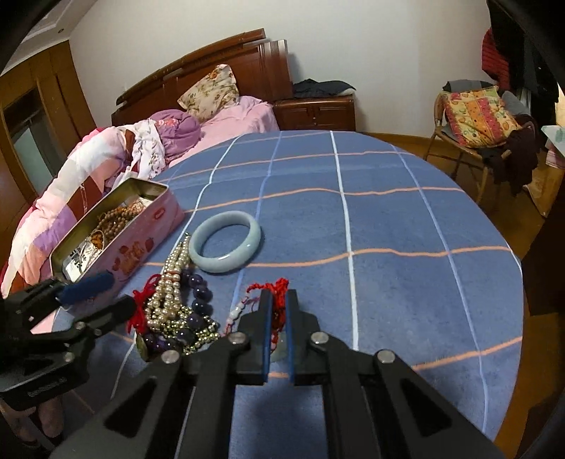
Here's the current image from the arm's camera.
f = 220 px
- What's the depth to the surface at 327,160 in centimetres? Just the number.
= 27.2
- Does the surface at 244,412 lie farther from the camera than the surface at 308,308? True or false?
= False.
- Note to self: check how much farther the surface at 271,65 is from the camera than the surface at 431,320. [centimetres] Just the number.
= 100.2
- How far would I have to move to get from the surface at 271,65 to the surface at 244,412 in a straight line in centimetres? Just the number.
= 164.8
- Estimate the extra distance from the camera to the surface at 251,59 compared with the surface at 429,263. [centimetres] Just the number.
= 97.6
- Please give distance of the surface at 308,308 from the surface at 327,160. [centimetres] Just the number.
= 20.6
